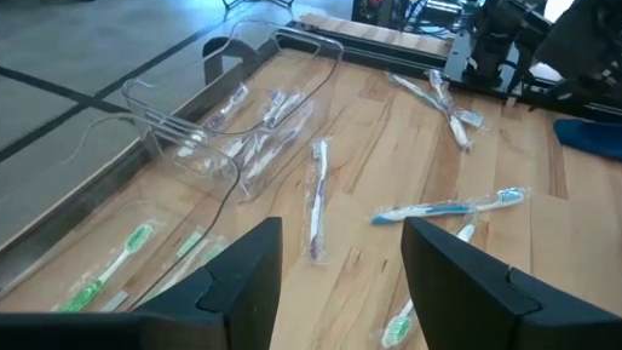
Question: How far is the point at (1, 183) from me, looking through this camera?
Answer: 1.73 m

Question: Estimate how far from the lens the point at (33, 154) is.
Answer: 1.88 m

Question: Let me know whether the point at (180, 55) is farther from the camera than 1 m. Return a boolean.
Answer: true

